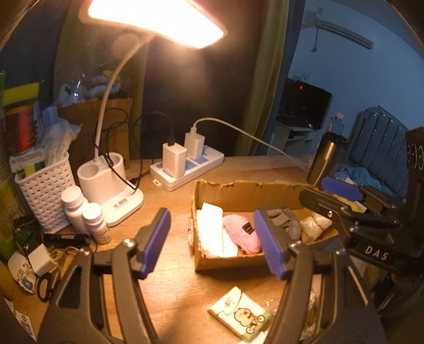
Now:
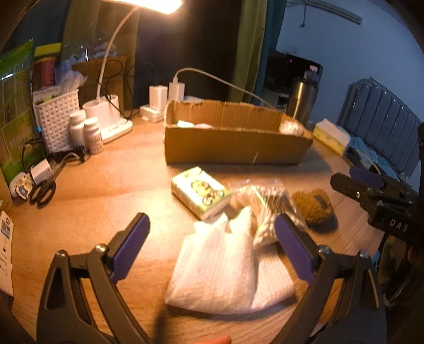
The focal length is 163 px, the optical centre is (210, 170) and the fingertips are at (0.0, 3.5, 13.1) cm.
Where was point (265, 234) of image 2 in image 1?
out of view
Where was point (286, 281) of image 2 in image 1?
out of view
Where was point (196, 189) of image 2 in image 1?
[239, 319]
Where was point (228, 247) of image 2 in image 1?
out of view
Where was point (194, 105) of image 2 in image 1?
[225, 186]
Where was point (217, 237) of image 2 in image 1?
out of view
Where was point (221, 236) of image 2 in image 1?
out of view
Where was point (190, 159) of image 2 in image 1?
[223, 268]
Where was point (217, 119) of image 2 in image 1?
[248, 200]
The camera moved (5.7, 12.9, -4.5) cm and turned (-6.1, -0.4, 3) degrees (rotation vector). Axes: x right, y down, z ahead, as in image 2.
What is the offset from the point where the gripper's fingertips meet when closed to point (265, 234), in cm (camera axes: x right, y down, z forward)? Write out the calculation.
In image 1: out of view, so can't triangulate
Depth ≈ 14.9 cm
Right of the camera ≈ 5.5 cm
Down from the camera ≈ 6.5 cm
From the fingertips = (right, down, depth) − fingertips = (5.5, 6.5, 14.9) − (0.0, 3.5, 13.1) = (5.5, 3.0, 1.8) cm
Between the fingers? no
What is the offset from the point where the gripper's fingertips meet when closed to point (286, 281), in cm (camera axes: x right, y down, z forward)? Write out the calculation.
In image 1: out of view, so can't triangulate
Depth ≈ 11.8 cm
Right of the camera ≈ 7.4 cm
Down from the camera ≈ 10.8 cm
From the fingertips = (right, down, depth) − fingertips = (7.4, 10.8, 11.8) − (0.0, 3.5, 13.1) = (7.4, 7.3, -1.3) cm
Between the fingers? no
